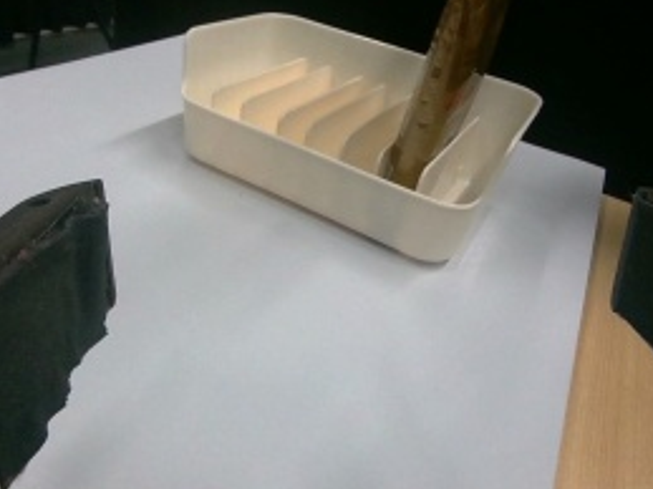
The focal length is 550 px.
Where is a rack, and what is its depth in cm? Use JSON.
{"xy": [334, 190], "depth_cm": 34.7}
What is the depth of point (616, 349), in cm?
33.5
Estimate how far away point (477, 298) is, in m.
0.326
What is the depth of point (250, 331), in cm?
27.2
